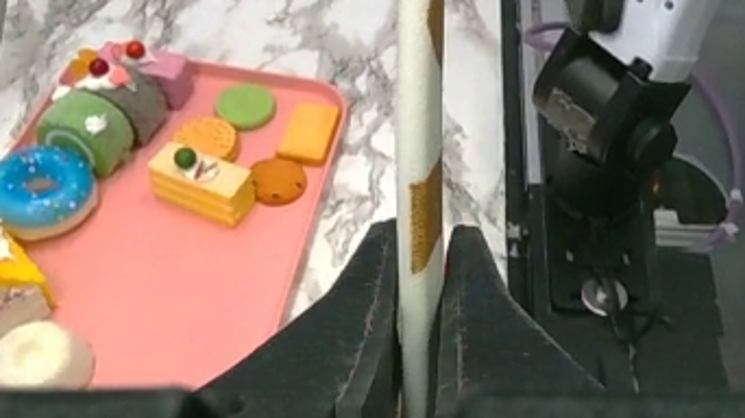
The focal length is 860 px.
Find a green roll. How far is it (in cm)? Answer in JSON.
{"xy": [81, 125], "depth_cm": 57.1}
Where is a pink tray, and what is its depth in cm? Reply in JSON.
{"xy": [173, 294], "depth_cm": 53.9}
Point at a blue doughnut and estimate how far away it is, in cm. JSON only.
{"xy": [42, 190], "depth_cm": 55.4}
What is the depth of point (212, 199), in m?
0.562
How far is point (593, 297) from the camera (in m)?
0.561
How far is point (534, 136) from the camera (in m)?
0.657
